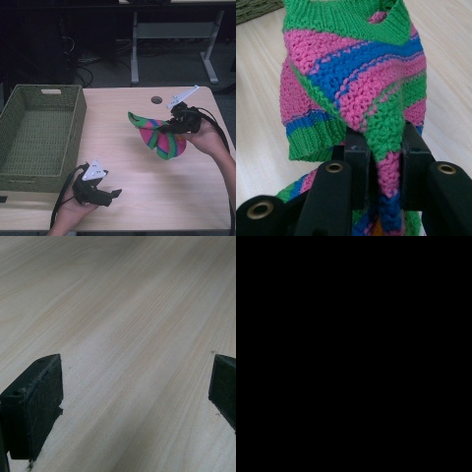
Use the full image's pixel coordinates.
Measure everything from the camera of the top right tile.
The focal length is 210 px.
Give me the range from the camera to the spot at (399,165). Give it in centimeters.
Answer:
approximately 8 cm
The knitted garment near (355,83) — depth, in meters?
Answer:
approximately 0.09 m
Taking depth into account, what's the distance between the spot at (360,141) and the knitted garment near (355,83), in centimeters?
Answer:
approximately 2 cm
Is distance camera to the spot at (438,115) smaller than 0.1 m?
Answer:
no
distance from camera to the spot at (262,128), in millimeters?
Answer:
approximately 252 mm
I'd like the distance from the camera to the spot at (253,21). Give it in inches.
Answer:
approximately 13 in
